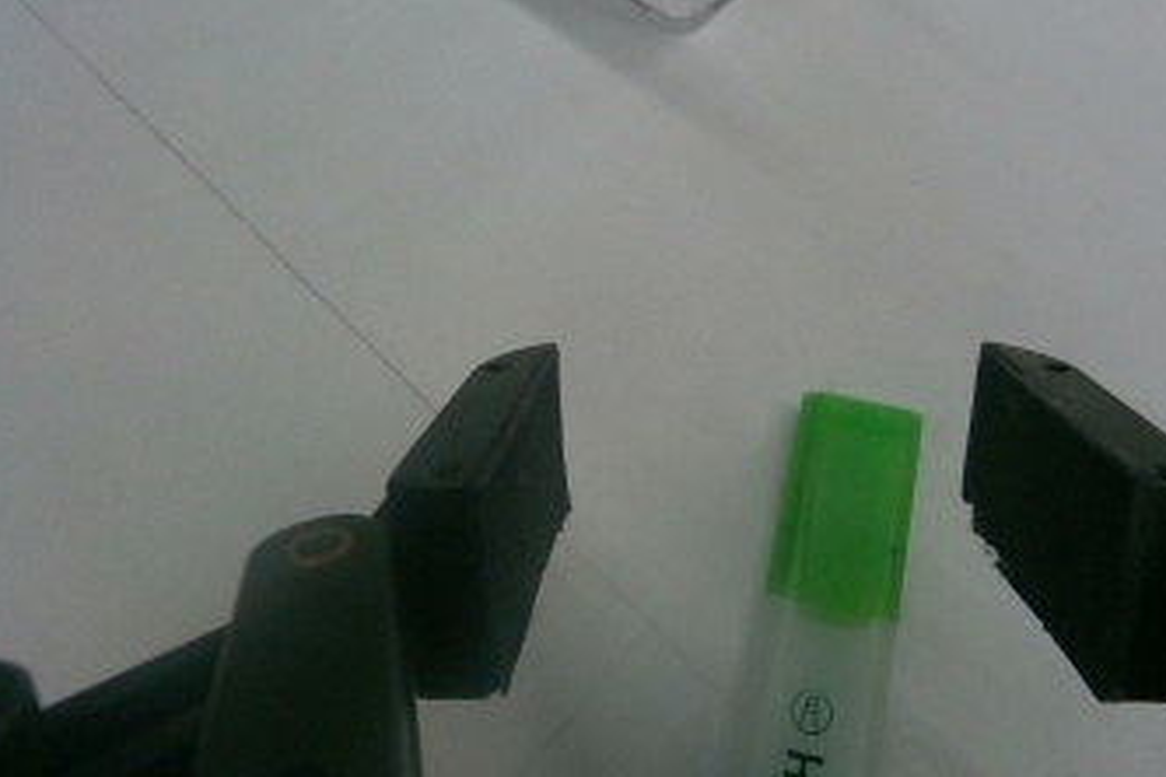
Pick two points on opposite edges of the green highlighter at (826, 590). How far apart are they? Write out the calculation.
Physical span ≈ 2.2 cm
Edge pixels: (770, 581), (898, 602)
Apparent span = √((898 - 770)² + (602 - 581)²) = 130 px
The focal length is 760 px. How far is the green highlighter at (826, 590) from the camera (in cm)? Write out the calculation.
Distance = focal length × physical span / apparent span = 760 × 2.2 / 130 = 12.9 cm
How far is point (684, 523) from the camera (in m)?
0.152
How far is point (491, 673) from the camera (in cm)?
7.3
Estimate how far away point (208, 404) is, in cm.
16.3
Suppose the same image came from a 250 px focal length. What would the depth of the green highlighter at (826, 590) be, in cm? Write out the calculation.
Distance = focal length × physical span / apparent span = 250 × 2.2 / 130 = 4.2 cm
